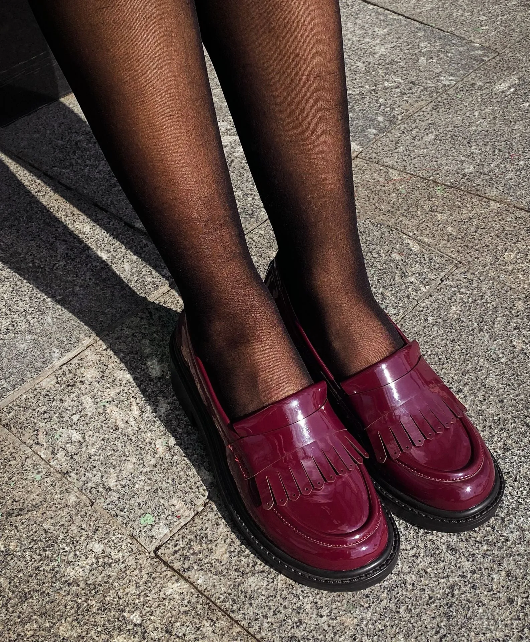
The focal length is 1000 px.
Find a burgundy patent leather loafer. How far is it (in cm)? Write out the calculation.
Location: (408, 434)
Endpoints: (267, 272), (485, 521)
Apparent size = sqrt((485 - 267)^2 + (521 - 272)^2) = 331 px
True size ≈ 23.5 cm
Distance from the camera = focal length * true size / apparent size = 1000 * 23.5 / 331 = 71.0 cm
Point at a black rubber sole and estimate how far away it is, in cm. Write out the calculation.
Location: (244, 517)
Endpoints: (169, 346), (354, 589)
Apparent size = sqrt((354 - 169)^2 + (589 - 346)^2) = 305 px
True size ≈ 21.5 cm
Distance from the camera = focal length * true size / apparent size = 1000 * 21.5 / 305 = 70.5 cm
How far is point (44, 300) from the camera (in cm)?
89.8
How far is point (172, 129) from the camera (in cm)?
65.4
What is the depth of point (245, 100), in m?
0.71
